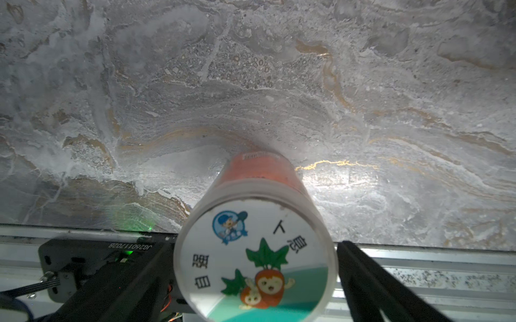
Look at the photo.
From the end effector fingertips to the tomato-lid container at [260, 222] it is 2.5 cm.
